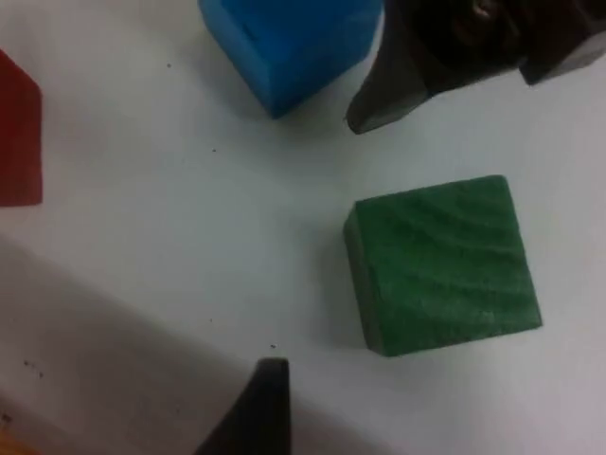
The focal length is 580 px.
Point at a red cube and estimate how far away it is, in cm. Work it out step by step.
Location: (19, 142)
Opposite edges: (21, 68), (21, 206)
Apparent size = 206 - 68 = 138 px
Physical size ~ 5.4 cm
Depth = focal length * physical size / apparent size = 580 * 5.4 / 138 = 22.7 cm
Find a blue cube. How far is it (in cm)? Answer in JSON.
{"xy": [285, 43], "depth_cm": 18.9}
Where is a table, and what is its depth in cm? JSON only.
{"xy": [190, 238], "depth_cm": 22.7}
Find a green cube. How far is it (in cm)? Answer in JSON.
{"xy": [442, 266], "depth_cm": 17.5}
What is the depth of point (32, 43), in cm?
24.0
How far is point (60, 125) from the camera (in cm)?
23.4
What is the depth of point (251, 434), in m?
0.085
